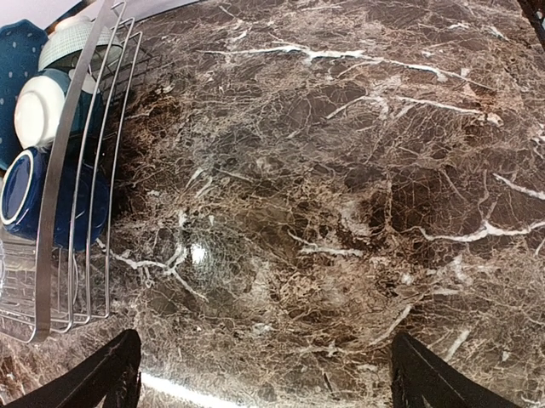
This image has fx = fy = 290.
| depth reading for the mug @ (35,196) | 184 mm |
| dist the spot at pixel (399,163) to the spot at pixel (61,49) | 350 mm |
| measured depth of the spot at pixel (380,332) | 189 mm |
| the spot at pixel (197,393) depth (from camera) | 214 mm |
